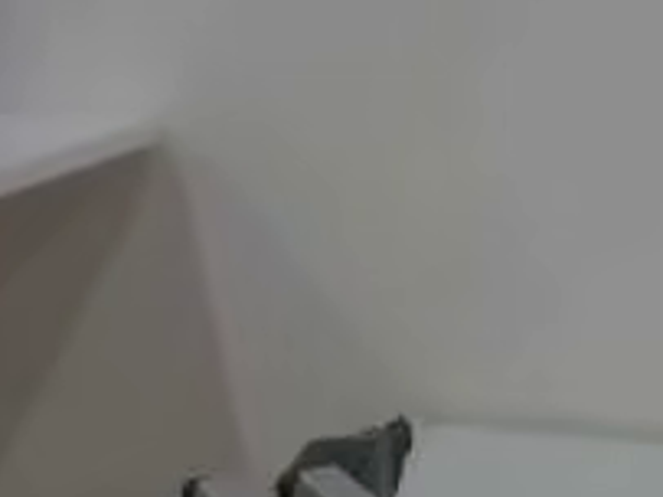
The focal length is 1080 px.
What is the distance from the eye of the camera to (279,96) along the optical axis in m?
0.74

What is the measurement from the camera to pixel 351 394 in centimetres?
77.3

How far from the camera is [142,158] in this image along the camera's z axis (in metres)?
0.80

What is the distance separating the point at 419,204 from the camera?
2.364 feet

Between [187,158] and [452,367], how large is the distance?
23.3 cm

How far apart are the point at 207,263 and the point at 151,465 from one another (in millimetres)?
167

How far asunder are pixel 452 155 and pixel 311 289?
0.14m

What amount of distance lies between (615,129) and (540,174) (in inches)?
2.27

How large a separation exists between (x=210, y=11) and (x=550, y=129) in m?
0.24

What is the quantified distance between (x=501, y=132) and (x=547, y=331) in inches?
5.31

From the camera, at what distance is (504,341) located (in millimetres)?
718

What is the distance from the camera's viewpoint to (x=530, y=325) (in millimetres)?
707

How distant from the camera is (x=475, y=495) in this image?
0.64 meters

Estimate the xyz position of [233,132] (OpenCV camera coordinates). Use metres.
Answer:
(-0.062, -0.079, 0.764)

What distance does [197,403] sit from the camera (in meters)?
0.83

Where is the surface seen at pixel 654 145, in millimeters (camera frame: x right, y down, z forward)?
(201, -64, 648)

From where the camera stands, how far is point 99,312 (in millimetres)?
841

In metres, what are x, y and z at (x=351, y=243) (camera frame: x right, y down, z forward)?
(0.016, -0.004, 0.748)
